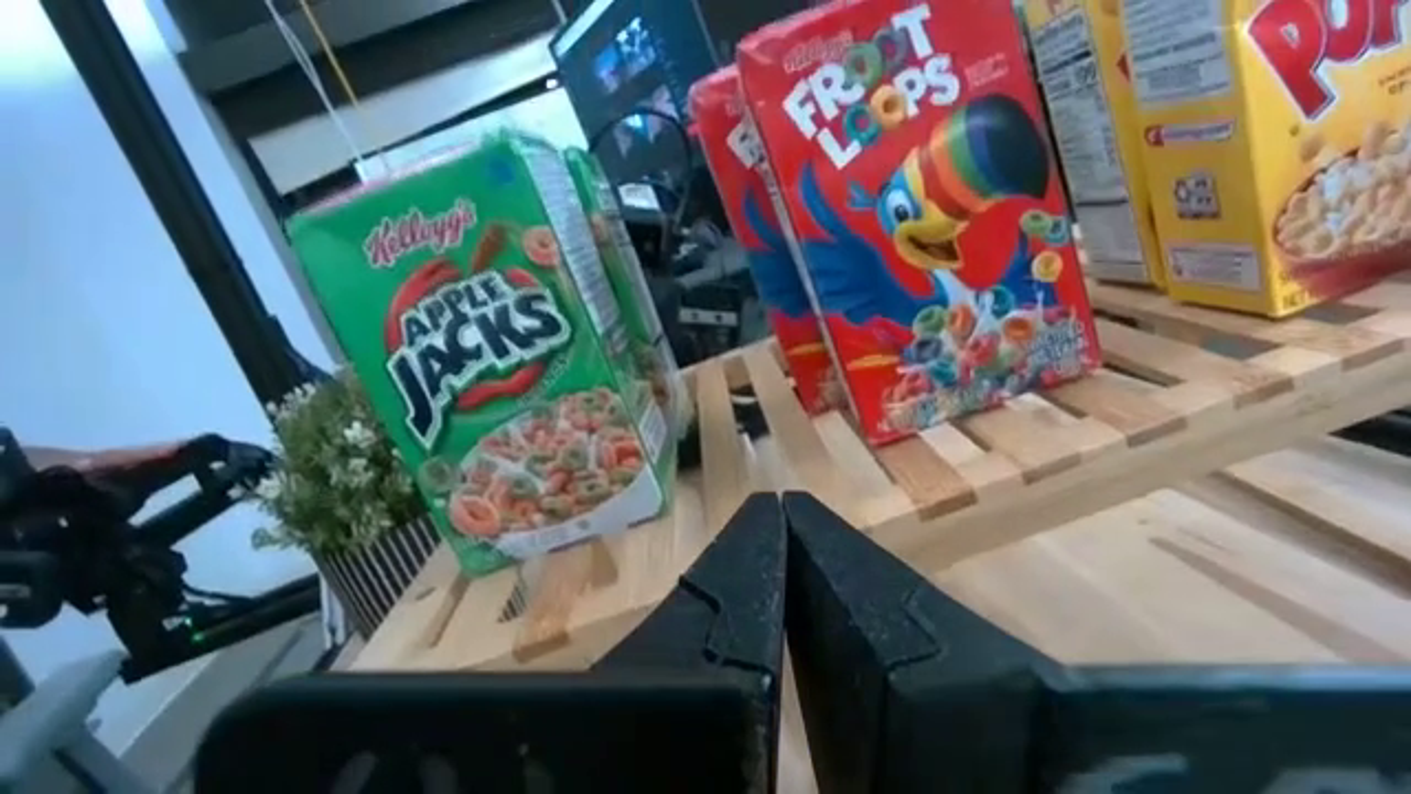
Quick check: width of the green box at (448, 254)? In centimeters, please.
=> 8.1 centimeters
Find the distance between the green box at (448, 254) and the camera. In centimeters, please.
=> 20.5 centimeters
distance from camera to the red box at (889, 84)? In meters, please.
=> 0.193 meters
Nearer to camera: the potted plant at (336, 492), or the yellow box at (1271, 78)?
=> the yellow box
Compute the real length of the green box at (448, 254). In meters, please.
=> 0.121 meters
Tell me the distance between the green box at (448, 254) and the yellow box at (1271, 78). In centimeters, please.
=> 22.6 centimeters
